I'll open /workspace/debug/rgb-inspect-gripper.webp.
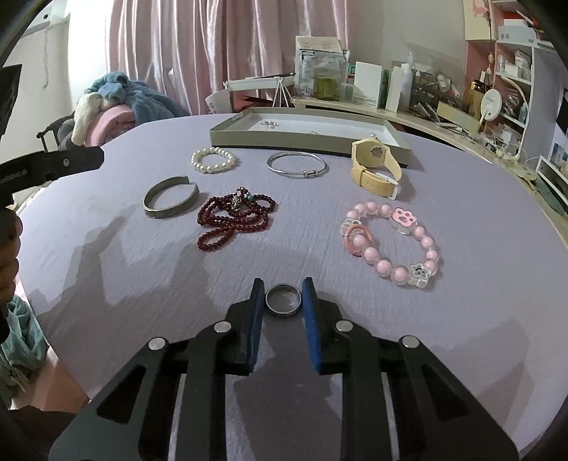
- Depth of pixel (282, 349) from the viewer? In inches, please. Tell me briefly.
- The distance between the lens and pixel (282, 349) is 4.1 in.
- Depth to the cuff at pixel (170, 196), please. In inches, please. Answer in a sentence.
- From the viewpoint of this photo, the cuff at pixel (170, 196) is 8.4 in away.
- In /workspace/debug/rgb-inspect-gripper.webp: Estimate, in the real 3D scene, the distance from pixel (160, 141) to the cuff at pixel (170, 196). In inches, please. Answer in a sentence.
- The straight-line distance between pixel (160, 141) and the cuff at pixel (170, 196) is 10.4 in.
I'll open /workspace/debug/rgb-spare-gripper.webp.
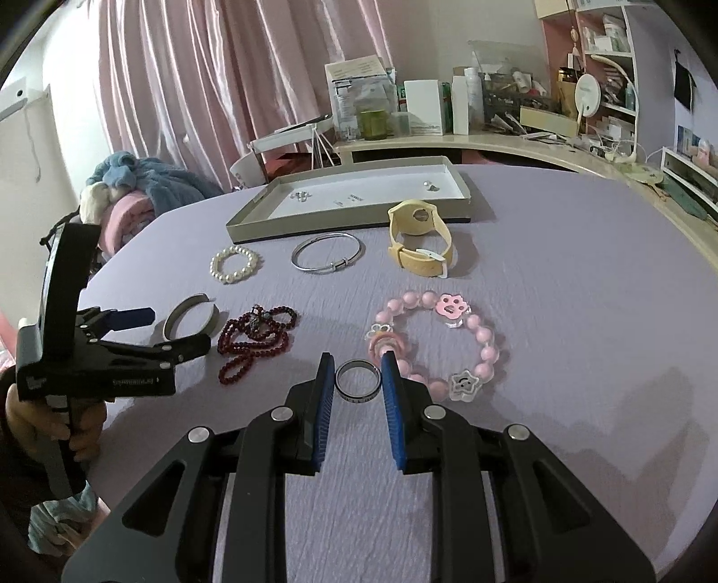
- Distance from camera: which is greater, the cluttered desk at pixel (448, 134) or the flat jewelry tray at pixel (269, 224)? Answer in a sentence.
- Of the cluttered desk at pixel (448, 134) and the flat jewelry tray at pixel (269, 224), the one sitting further away is the cluttered desk.
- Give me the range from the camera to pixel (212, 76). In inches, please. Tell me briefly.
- The picture puts pixel (212, 76) at a depth of 31.6 in.
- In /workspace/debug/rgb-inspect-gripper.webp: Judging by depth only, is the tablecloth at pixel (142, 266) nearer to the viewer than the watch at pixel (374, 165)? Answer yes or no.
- Yes
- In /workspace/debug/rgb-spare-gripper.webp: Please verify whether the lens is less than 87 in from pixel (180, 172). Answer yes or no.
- Yes
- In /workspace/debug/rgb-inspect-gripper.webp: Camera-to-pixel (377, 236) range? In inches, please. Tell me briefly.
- Pixel (377, 236) has a depth from the camera of 6.5 in.
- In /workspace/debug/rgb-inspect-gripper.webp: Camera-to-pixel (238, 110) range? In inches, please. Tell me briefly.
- In camera coordinates, pixel (238, 110) has a depth of 30.3 in.
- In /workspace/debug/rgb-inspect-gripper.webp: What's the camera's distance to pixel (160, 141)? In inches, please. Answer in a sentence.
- Seen from the camera, pixel (160, 141) lies at a depth of 15.0 in.
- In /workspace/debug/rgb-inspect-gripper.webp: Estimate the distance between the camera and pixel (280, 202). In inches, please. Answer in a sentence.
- Seen from the camera, pixel (280, 202) lies at a depth of 7.9 in.
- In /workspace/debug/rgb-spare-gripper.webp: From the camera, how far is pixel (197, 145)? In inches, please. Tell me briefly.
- The camera's distance to pixel (197, 145) comes out to 41.3 in.
